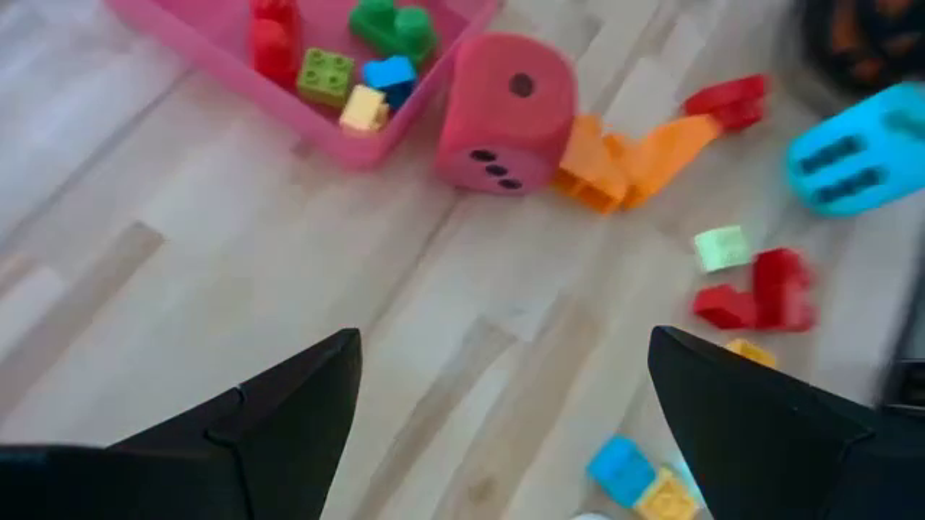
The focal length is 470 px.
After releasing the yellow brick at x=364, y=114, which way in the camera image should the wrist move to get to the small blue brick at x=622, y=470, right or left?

right

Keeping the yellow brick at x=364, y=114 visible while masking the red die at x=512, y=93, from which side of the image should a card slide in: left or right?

right

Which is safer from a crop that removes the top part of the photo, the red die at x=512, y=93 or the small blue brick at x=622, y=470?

the small blue brick

